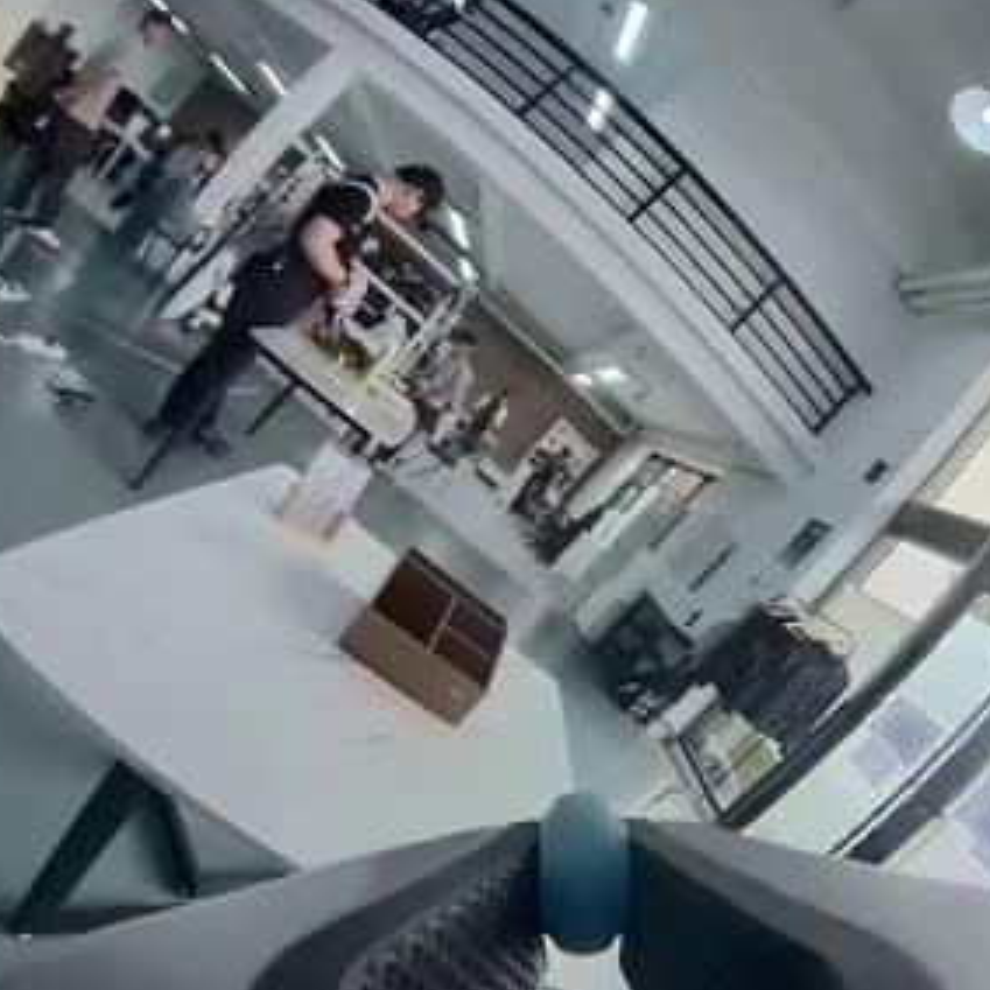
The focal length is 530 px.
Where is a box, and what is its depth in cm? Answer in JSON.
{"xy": [449, 655], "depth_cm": 70.6}
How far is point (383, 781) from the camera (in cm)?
50.2
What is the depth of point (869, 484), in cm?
379.7
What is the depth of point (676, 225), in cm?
403.3
